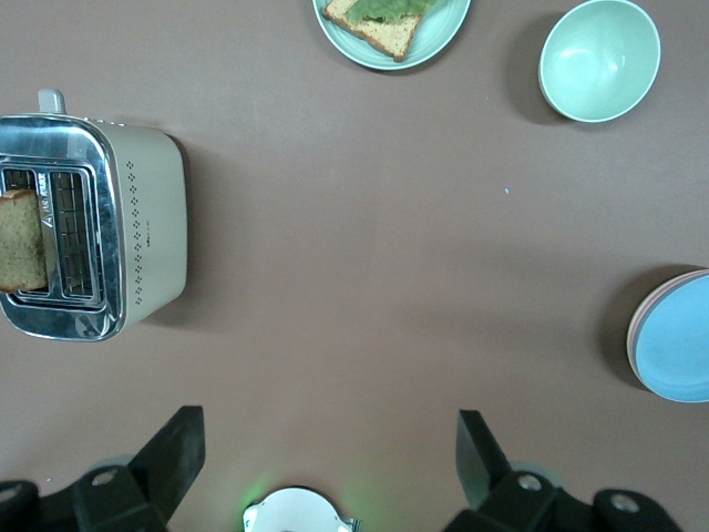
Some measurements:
Q: Looking at this photo, what's the depth of the surface at [117, 432]? I need it in millimetres. Roughly is fine. Answer in a sentence.
A: In this image, the depth of the surface at [117, 432] is roughly 722 mm.
Q: the depth at the surface at [225, 91]? I need it in millimetres. Roughly is fine. Answer in a sentence.
A: The distance between the lens and the surface at [225, 91] is 587 mm.
Q: Determine whether the surface at [150, 191] is positioned at a distance of less than 900 mm from the camera.
A: yes
Q: Does the surface at [614, 80] appear closer to the camera than the surface at [104, 421] in this picture?
A: yes
Q: How long would a straight line from the surface at [146, 212] to the surface at [614, 80] be? I need it in millimetres. Roughly is fine. Answer in a sentence.
A: A straight line from the surface at [146, 212] to the surface at [614, 80] would be 597 mm long.
Q: How far away from the viewer does the surface at [146, 212] sit? I need it in millimetres. Roughly is fine. Answer in a sentence.
A: The distance from the camera to the surface at [146, 212] is 512 mm.
Q: How far is the surface at [117, 432] located from the surface at [104, 421]? I need it in millimetres. Roughly is fine. Answer in a sentence.
A: The distance of the surface at [117, 432] from the surface at [104, 421] is about 29 mm.
